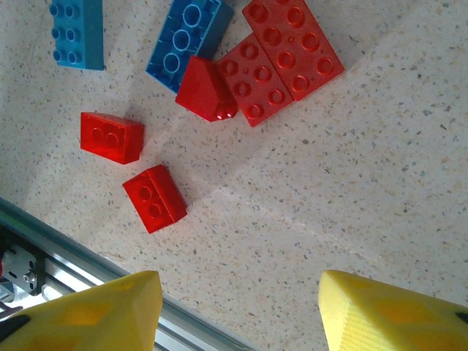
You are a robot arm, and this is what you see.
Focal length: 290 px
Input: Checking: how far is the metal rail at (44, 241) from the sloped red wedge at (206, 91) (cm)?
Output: Around 29.9 cm.
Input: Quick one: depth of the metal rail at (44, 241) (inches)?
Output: Around 13.5 in.
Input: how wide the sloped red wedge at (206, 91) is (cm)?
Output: Around 3.5 cm.
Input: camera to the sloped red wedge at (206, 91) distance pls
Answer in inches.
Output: Around 7.0 in.
